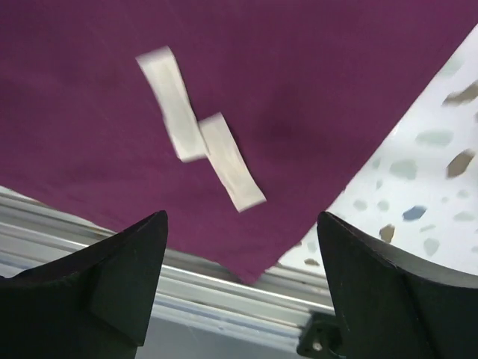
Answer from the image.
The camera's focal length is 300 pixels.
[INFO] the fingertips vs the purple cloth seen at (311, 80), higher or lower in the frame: lower
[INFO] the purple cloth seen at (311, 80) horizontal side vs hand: right
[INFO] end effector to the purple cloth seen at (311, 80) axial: 7.7 cm
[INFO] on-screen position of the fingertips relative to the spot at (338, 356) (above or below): above
